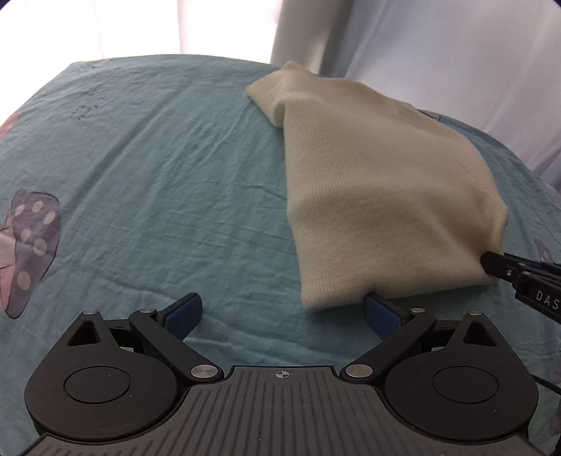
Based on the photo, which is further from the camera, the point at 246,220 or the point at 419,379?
the point at 246,220

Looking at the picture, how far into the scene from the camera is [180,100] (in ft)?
0.89

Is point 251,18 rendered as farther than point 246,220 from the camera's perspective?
Yes

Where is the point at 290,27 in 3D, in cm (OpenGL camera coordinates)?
(1.3, 32.2, -32.5)

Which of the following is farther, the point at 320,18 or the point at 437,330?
the point at 320,18

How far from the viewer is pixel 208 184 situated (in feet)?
0.67

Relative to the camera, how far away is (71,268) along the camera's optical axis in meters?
0.15

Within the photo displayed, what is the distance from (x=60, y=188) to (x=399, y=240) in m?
0.29

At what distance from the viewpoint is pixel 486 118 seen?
1.293 ft

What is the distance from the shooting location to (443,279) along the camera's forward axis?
0.474 feet

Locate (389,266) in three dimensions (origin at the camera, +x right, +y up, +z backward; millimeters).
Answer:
(62, -20, -142)

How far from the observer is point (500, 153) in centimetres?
34.2

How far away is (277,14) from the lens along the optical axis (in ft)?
1.02

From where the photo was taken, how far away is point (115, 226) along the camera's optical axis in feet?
0.56

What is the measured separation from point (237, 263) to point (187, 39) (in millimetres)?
431

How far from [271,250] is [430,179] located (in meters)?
0.13

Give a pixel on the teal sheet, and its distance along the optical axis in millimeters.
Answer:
[147, 182], 198 millimeters

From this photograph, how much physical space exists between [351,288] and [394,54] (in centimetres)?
43.5
